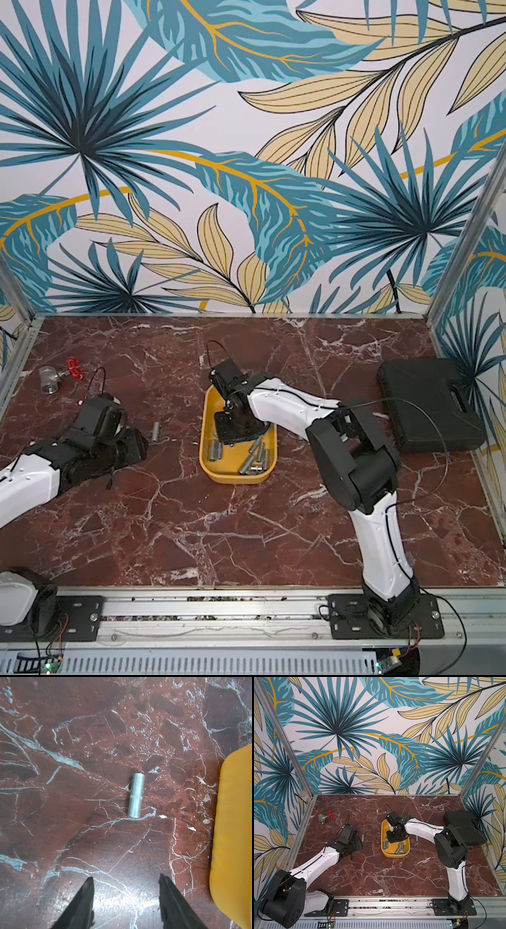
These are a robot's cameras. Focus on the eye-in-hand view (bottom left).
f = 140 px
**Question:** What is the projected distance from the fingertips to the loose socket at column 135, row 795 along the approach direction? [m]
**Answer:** 0.083 m

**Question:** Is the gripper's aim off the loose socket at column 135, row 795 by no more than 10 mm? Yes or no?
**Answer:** No

